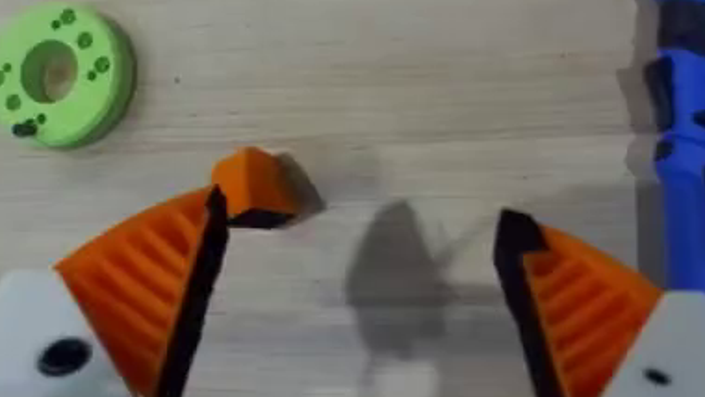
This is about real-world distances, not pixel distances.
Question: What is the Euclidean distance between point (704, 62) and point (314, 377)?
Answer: My estimate is 25.3 cm.

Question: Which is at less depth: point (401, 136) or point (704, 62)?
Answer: I'd say point (704, 62).

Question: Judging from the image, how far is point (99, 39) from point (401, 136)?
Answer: Somewhere around 18.4 cm.

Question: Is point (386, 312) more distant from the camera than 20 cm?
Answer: yep

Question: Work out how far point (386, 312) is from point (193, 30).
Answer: 20.0 cm or so.

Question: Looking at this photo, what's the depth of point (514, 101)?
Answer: 36.4 cm.

